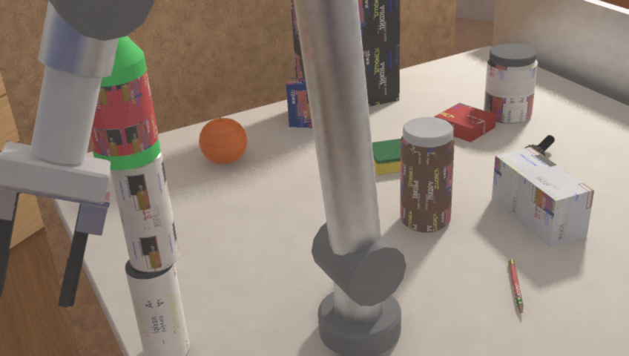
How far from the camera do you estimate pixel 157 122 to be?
152.9cm

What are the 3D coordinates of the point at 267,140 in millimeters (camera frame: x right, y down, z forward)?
(-85, -67, 1339)

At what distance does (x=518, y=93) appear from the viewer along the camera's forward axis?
1309 millimetres

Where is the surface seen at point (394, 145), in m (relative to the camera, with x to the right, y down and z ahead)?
(0.133, -0.054, 1.239)

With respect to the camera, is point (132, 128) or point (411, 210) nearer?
point (132, 128)

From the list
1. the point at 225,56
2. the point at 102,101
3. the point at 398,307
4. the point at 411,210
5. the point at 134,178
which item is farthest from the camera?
the point at 225,56

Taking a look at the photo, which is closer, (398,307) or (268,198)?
(398,307)

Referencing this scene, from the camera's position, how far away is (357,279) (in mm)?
792

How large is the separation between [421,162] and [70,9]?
0.570 metres

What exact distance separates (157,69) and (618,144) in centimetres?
87.0

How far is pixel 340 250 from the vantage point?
0.802 meters

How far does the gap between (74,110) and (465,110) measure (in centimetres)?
88.6

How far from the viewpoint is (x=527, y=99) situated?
1.323 metres

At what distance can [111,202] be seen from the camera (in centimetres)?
118.0

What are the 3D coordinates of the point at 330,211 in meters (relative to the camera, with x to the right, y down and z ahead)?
(0.017, 0.035, 0.781)

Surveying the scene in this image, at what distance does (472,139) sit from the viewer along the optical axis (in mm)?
1291

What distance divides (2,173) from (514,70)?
0.934m

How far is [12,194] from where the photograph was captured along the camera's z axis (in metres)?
0.609

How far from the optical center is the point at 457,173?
1.204m

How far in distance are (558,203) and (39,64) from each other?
943mm

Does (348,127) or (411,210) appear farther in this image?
(411,210)

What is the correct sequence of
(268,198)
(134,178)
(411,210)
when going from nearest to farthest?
(134,178), (411,210), (268,198)

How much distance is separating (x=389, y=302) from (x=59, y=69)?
0.481 m
